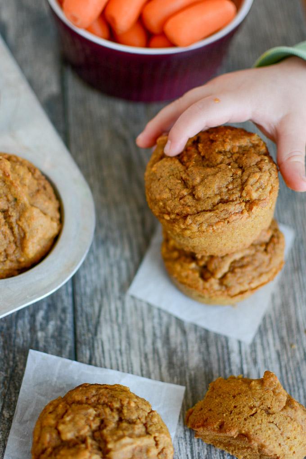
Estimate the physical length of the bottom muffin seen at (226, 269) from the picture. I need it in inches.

2.6 inches

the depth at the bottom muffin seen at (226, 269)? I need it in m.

0.395 meters

